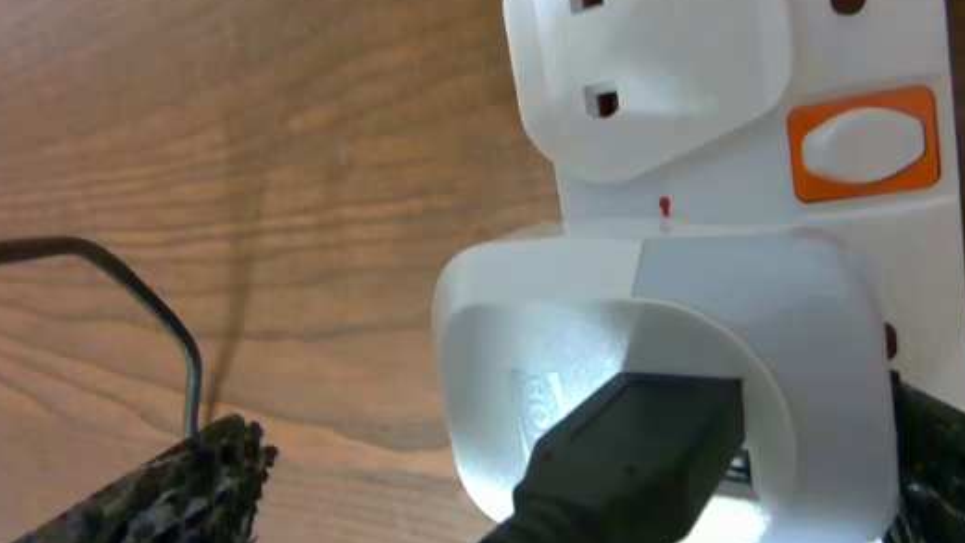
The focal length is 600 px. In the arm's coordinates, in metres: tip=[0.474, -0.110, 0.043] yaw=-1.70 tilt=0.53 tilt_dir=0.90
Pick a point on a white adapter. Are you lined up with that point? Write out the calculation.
White adapter: pixel (728, 39)
Spot straight below the gripper: (534, 449)
Error right in the image ≈ 0.023 m
Error up in the image ≈ 0.064 m
Image right, in the arm's axes = (cos(yaw), sin(yaw)) = (cos(-1.70), sin(-1.70)) = (-0.129, -0.992)
Image up, in the arm's axes = (-sin(yaw), cos(yaw)) = (0.992, -0.129)
Move = error right * image right + error up * image up = 0.023 * (-0.129, -0.992) + 0.064 * (0.992, -0.129) = (0.061, -0.031) m
New position = tip + move = (0.474, -0.110) + (0.061, -0.031) = (0.535, -0.141) m
Length of the move = sqrt(0.061^2 + (-0.031)^2) = 0.068 m
Lined up (within 0.02 m)? 0.068 >= 0.02, so no
